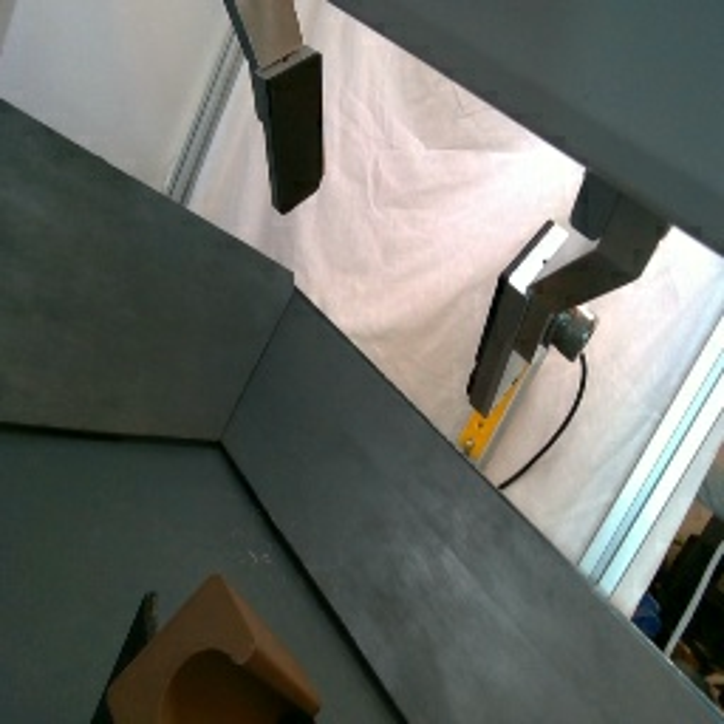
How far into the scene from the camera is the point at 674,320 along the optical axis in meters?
0.507

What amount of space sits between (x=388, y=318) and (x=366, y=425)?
0.174 meters

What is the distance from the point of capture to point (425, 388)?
2.070 feet

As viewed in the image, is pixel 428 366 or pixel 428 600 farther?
pixel 428 366

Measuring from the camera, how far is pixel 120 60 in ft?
2.694

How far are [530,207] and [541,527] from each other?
0.313 metres

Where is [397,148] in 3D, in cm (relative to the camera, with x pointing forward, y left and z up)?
(74.1, -7.3, 27.3)

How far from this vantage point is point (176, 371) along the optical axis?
0.482 metres

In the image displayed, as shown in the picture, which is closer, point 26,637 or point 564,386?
point 26,637

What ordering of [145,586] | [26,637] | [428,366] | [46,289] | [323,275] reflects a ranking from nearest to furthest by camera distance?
[26,637] → [145,586] → [46,289] → [428,366] → [323,275]

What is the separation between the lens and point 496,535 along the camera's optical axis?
460 mm

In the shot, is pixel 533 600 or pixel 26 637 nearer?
pixel 26 637

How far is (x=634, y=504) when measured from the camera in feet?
1.581

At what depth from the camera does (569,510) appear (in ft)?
1.741

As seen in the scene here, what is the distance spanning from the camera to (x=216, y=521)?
1.405 feet

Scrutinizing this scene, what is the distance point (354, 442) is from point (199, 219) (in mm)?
276

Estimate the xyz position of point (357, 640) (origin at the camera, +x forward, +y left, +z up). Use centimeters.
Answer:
(40.3, -0.4, -18.9)

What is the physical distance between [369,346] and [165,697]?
0.536 metres

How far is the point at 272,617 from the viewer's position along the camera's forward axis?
1.244 ft

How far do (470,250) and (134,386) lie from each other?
0.447 metres

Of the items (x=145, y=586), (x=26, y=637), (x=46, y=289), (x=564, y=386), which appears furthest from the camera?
(x=564, y=386)

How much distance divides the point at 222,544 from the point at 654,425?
477mm

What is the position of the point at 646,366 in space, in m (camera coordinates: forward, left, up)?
(0.510, -0.340, -0.001)
